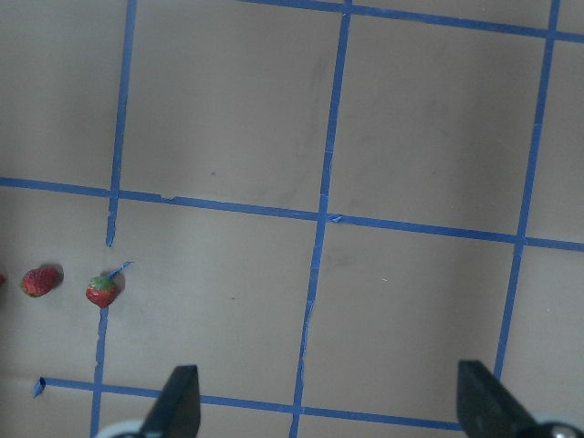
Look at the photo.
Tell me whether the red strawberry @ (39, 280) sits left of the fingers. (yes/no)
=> yes
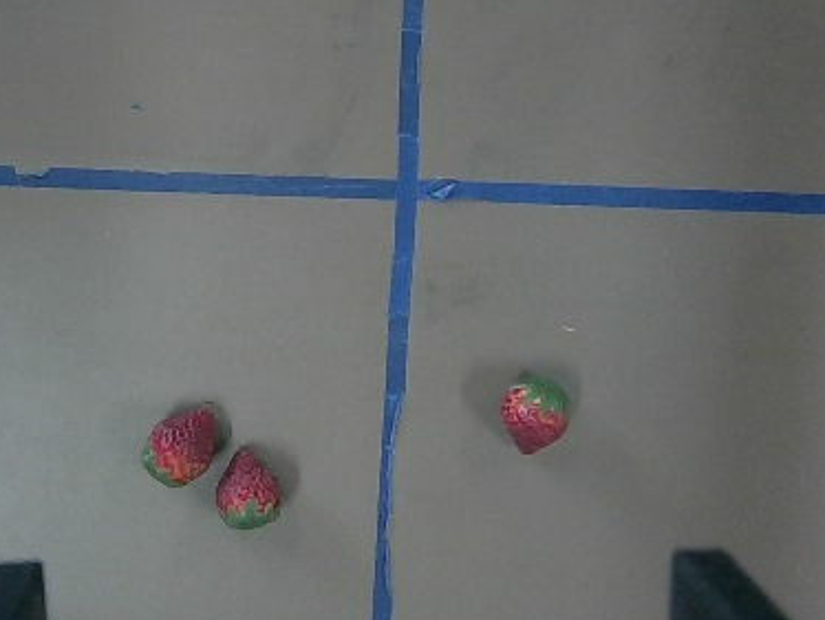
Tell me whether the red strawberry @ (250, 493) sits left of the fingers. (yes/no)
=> yes
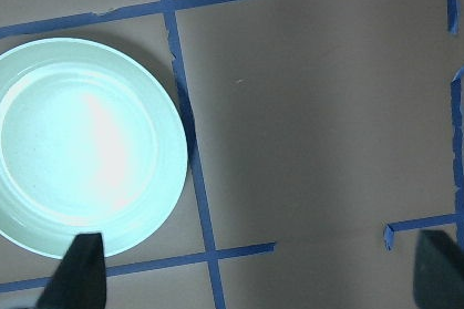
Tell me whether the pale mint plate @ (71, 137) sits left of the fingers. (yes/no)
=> yes
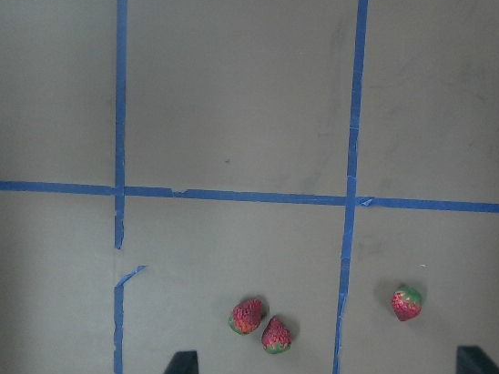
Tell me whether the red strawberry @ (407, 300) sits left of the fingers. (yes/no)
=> no
